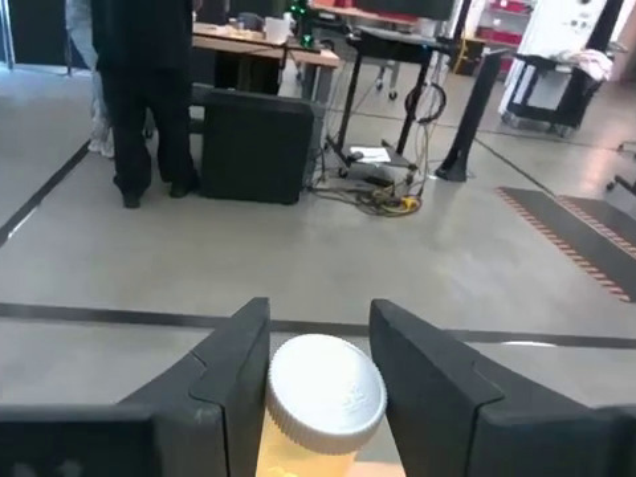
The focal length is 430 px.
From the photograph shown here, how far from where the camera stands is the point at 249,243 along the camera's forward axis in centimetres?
215.3

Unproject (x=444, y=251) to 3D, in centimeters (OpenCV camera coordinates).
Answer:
(69.8, 7.1, 245.9)

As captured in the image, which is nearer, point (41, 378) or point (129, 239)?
point (41, 378)

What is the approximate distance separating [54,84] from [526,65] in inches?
196.21

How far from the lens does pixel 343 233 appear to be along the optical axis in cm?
241.6

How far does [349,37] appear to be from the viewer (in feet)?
8.857

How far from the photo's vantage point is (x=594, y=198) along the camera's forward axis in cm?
363.4

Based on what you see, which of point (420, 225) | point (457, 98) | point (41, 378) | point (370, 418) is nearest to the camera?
point (370, 418)

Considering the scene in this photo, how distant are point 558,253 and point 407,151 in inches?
51.08

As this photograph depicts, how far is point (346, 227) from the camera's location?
8.151ft

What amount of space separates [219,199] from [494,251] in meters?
1.628

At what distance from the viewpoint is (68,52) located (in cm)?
412.5

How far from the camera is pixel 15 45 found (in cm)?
394.5

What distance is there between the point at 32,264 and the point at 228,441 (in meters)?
2.001

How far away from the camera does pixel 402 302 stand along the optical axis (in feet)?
6.451

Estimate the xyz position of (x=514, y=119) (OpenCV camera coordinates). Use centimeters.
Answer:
(236.8, -143.5, 540.5)

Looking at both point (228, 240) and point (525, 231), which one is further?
point (525, 231)
